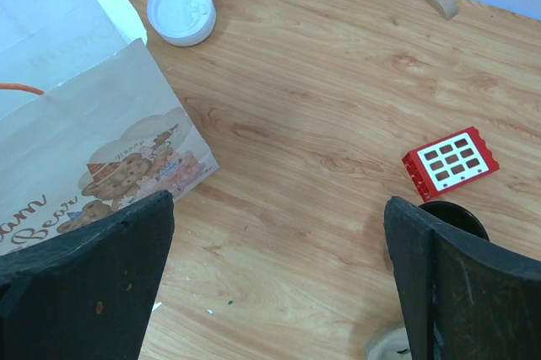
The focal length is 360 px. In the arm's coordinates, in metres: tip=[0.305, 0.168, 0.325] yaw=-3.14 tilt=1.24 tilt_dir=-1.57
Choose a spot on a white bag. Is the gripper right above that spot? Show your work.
White bag: at (29, 35)
Where the gripper would land: (285, 262)
Offset right in the image ~ -0.204 m
Offset up in the image ~ 0.153 m
Image right, in the arm's axes = (cos(yaw), sin(yaw)) = (cos(-3.14), sin(-3.14)) = (-1.000, -0.002)
Image up, in the arm's axes = (-sin(yaw), cos(yaw)) = (0.002, -1.000)
Move = offset right * image right + offset up * image up = -0.204 * (-1.000, -0.002) + 0.153 * (0.002, -1.000) = (0.204, -0.153) m
Target = tip + move = (0.305, 0.168) + (0.204, -0.153) = (0.509, 0.015) m
Distance to move = sqrt(0.204**2 + (-0.153)**2) = 0.255 m
Lined up (within 0.02 m)? 0.255 >= 0.02, so no
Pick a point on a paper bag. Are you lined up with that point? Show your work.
Paper bag: at (100, 144)
Where the gripper would land: (285, 262)
Offset right in the image ~ -0.137 m
Offset up in the image ~ 0.067 m
Image right, in the arm's axes = (cos(yaw), sin(yaw)) = (cos(-3.14), sin(-3.14)) = (-1.000, -0.002)
Image up, in the arm's axes = (-sin(yaw), cos(yaw)) = (0.002, -1.000)
Move = offset right * image right + offset up * image up = -0.137 * (-1.000, -0.002) + 0.067 * (0.002, -1.000) = (0.137, -0.067) m
Target = tip + move = (0.305, 0.168) + (0.137, -0.067) = (0.442, 0.101) m
Distance to move = sqrt(0.137**2 + (-0.067)**2) = 0.153 m
Lined up (within 0.02 m)? 0.153 >= 0.02, so no
